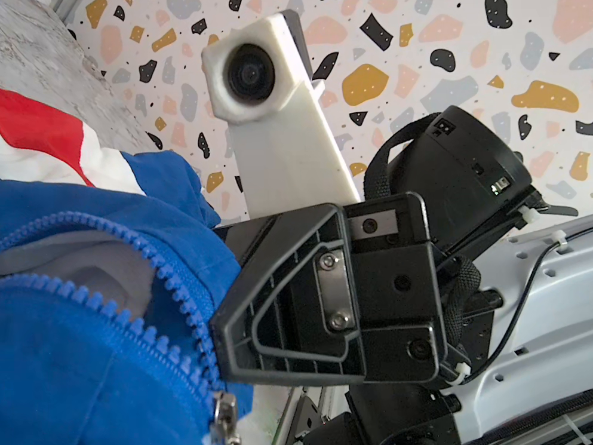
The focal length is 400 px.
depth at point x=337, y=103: 0.709 m.
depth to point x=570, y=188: 0.690 m.
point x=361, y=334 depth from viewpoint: 0.164 m.
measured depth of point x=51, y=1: 0.689 m.
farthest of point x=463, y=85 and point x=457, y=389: Point x=463, y=85.
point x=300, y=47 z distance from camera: 0.174 m.
